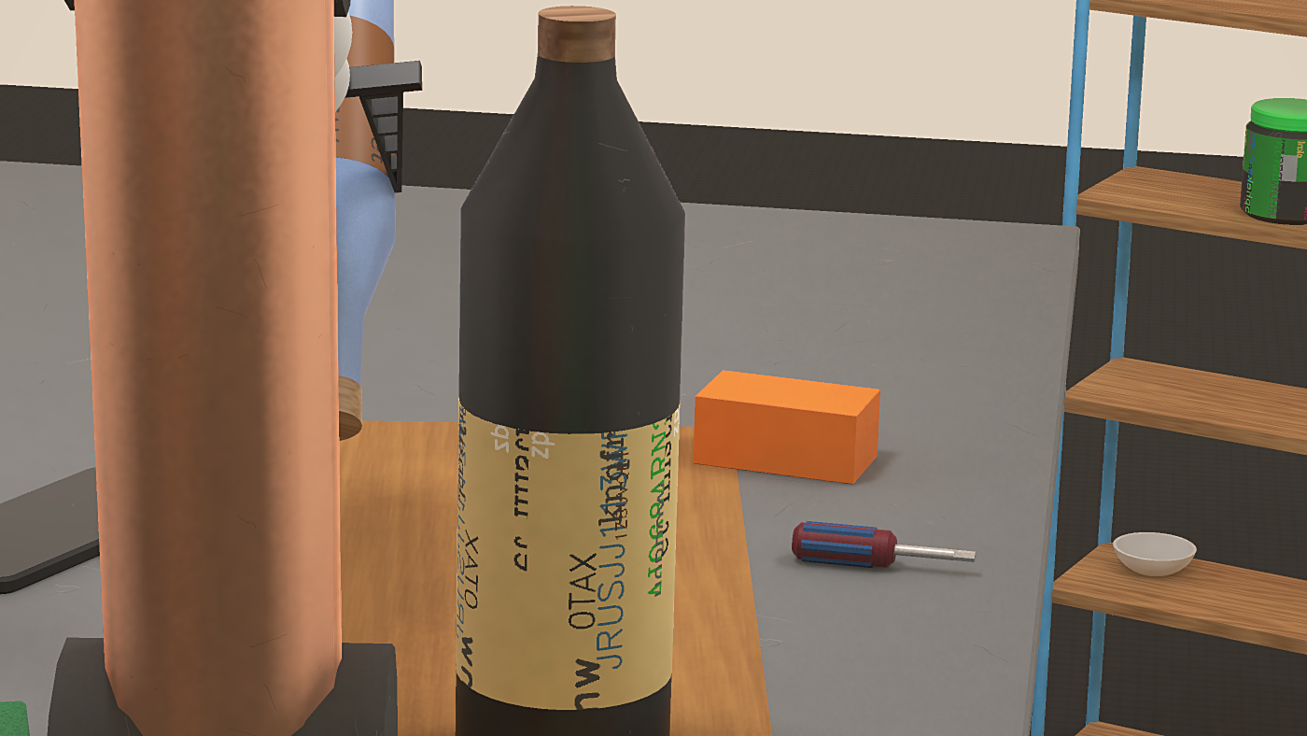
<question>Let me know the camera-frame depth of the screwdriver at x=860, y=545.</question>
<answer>1.69 m</answer>
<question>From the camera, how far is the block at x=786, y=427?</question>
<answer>1.81 m</answer>
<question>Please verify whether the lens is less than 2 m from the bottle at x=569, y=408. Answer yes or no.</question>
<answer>yes</answer>
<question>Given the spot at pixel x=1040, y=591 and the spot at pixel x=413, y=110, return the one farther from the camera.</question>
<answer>the spot at pixel x=413, y=110</answer>
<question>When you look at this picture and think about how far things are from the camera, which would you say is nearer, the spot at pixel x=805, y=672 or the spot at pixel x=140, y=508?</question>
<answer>the spot at pixel x=140, y=508</answer>
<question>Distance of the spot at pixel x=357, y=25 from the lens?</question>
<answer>1.59 m</answer>
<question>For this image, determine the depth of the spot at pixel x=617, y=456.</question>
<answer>1.39 m</answer>
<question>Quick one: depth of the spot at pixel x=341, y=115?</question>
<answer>1.57 m</answer>
